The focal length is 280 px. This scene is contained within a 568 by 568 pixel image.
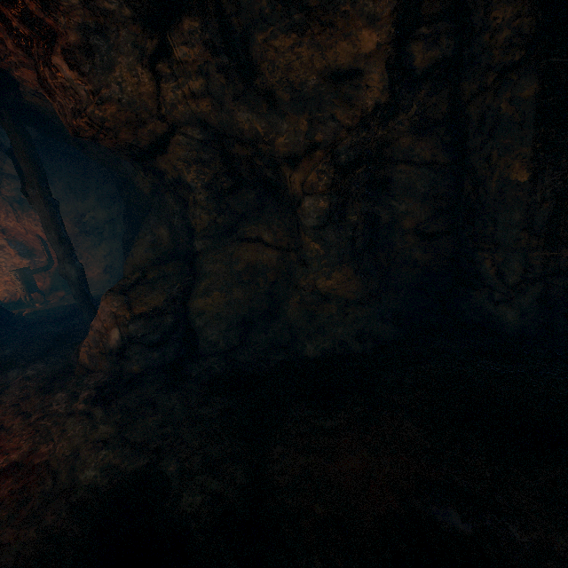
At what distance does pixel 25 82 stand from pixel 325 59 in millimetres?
4489

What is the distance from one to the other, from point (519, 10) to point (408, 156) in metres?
1.64

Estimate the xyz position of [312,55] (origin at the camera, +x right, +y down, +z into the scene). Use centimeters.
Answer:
(35, -276, 343)

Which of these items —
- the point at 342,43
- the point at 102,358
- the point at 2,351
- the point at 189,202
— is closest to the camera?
the point at 342,43

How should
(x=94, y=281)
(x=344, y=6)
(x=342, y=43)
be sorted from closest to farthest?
(x=344, y=6), (x=342, y=43), (x=94, y=281)

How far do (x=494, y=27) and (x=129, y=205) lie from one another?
24.6 ft

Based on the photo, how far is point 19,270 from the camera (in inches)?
360

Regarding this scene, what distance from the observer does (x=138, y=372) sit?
168 inches

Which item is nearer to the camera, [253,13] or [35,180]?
[253,13]

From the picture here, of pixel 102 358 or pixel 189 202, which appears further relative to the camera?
pixel 189 202

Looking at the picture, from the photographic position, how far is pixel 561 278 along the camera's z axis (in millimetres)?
3312

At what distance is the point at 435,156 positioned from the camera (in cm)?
409

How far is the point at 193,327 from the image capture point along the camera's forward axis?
14.9 ft

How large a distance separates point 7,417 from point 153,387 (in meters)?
1.95

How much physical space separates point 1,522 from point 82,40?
4.77m

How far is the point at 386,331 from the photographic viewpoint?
13.1 feet

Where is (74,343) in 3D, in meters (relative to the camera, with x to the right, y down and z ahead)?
(-4.32, 1.23, 5.85)

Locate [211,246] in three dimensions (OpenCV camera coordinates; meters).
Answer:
(-1.20, -0.63, 4.72)

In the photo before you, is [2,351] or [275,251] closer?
[275,251]

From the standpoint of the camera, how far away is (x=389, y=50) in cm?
333

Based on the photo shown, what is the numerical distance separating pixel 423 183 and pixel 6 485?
6042 millimetres

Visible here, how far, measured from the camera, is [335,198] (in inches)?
155

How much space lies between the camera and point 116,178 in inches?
277
